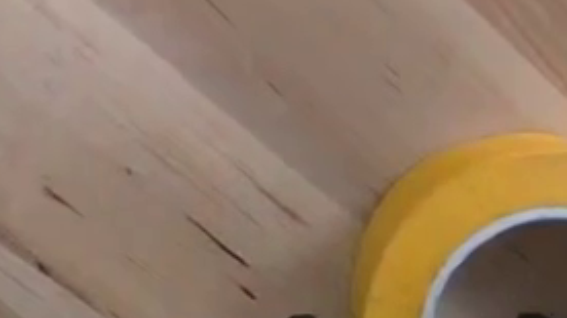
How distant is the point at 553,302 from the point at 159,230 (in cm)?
8.1

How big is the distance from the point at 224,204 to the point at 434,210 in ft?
0.13

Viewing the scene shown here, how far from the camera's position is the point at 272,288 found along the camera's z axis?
13.1 cm

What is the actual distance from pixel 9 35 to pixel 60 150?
22 millimetres

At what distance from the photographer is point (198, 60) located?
12.6cm

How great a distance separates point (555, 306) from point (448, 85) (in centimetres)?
5.1

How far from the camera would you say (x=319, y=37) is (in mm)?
125

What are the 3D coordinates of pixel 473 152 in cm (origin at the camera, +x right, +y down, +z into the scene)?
(3.5, -0.1, 11.9)

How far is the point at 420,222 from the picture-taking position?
0.11 metres

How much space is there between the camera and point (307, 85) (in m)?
0.13

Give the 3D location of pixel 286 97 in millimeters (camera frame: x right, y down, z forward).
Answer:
(1, -11, 126)

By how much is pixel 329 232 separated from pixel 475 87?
0.04 meters

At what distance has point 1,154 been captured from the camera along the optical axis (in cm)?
12.9

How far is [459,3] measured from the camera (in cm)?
12.3

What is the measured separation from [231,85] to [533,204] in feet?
0.19

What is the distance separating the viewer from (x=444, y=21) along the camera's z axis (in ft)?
0.41

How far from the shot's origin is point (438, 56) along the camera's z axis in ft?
0.41

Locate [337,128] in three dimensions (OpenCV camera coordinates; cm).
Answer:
(1.1, -0.6, 12.7)
